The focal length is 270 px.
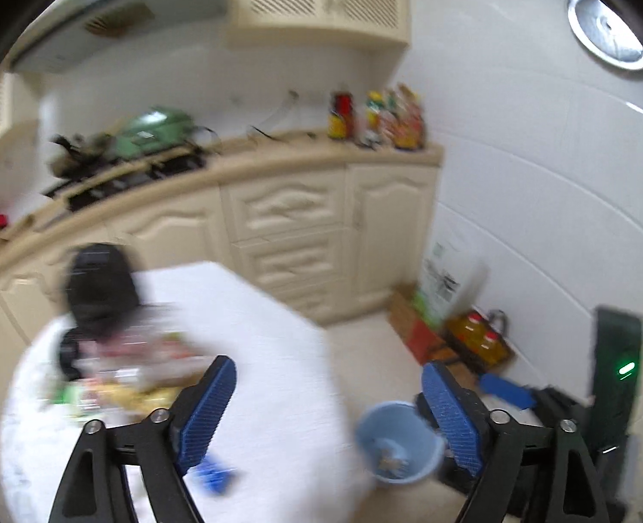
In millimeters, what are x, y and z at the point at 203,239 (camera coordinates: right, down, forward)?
(-364, -72, 772)

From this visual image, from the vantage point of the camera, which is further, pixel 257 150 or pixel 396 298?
pixel 396 298

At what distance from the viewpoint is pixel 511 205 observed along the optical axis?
0.67 metres

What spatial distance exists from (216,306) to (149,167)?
2.724ft

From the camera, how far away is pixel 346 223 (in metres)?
0.93

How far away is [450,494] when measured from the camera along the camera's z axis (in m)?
0.54

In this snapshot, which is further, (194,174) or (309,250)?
(309,250)

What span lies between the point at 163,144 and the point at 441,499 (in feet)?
4.66

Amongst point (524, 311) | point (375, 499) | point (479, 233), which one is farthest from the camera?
point (479, 233)

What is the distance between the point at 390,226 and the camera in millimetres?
1000

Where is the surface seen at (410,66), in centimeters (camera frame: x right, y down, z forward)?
(37.1, -85.7, 88.0)

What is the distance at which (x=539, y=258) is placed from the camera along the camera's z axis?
596 mm

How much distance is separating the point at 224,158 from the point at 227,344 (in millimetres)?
745

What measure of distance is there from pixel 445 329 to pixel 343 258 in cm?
45.6

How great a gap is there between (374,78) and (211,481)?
1.55m

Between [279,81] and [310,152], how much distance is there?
54.6cm

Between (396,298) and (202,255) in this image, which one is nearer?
(202,255)

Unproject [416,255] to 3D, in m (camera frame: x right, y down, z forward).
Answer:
(0.426, -0.030, 1.146)

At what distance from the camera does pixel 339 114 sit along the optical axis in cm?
103.9

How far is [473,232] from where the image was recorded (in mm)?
844

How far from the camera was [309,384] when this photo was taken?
0.797 feet

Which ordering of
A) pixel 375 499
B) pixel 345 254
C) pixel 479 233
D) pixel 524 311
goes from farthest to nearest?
pixel 345 254
pixel 479 233
pixel 524 311
pixel 375 499

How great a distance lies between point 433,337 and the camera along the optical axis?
919 millimetres
